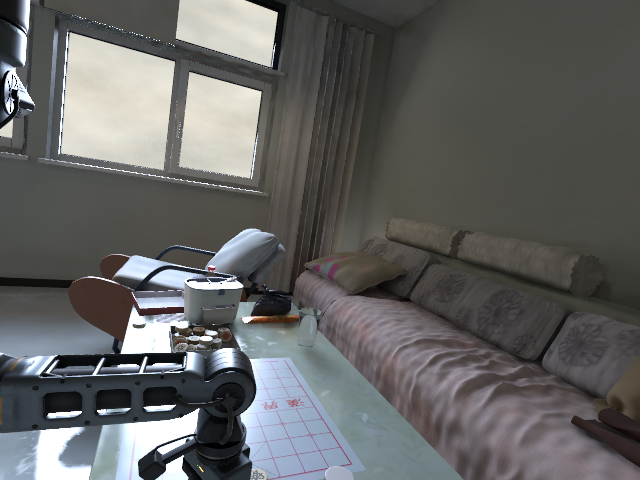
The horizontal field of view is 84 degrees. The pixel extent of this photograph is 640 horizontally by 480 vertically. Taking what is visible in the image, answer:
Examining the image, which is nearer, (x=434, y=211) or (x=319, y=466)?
(x=319, y=466)

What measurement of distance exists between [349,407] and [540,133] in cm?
180.8

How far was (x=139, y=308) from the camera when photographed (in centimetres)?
126.6

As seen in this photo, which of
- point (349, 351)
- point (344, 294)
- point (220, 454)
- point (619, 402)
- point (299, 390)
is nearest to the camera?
point (220, 454)

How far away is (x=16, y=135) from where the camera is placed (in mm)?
2422

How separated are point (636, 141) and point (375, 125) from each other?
2153mm

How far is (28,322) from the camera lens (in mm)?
2001

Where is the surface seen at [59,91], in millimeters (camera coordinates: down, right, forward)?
(-1036, -1818, 2490)

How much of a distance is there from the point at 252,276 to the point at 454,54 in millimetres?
2155

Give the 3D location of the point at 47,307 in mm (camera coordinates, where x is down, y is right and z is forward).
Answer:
(423, -1709, 2238)

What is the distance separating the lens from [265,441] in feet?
2.41

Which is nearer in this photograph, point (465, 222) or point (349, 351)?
point (349, 351)

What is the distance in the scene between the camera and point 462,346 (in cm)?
138.7

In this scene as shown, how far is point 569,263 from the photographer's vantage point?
60.16 inches

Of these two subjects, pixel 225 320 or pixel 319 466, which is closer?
pixel 319 466

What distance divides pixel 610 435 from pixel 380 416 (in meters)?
0.55

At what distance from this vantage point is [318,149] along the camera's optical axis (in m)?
3.13

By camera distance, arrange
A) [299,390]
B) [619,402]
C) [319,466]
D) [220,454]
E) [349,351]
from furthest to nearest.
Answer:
[349,351]
[619,402]
[299,390]
[319,466]
[220,454]

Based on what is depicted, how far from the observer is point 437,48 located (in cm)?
275.6

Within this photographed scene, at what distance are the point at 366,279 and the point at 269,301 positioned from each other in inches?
29.78

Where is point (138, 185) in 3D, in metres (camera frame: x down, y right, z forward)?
(-0.413, -1.374, 2.703)

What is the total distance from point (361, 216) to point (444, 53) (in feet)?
5.00

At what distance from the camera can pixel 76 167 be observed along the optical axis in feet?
8.14
